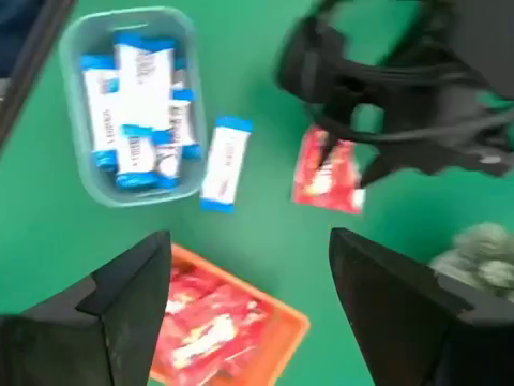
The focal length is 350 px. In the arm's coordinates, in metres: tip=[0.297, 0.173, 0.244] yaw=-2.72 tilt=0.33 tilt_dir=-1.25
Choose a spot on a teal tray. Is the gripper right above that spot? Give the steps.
Teal tray: at (131, 102)
Where the gripper would land: (216, 203)
Offset right in the image ≈ -0.076 m
Offset up in the image ≈ 0.091 m
Image right, in the arm's axes = (cos(yaw), sin(yaw)) = (cos(-2.72), sin(-2.72)) = (-0.912, -0.409)
Image up, in the arm's axes = (-sin(yaw), cos(yaw)) = (0.409, -0.912)
Move = offset right * image right + offset up * image up = -0.076 * (-0.912, -0.409) + 0.091 * (0.409, -0.912) = (0.107, -0.052) m
Goal = tip + move = (0.297, 0.173) + (0.107, -0.052) = (0.404, 0.121) m
Length of the move = sqrt(0.107^2 + (-0.052)^2) = 0.119 m
Lined up (within 0.02 m)? 0.119 >= 0.02, so no
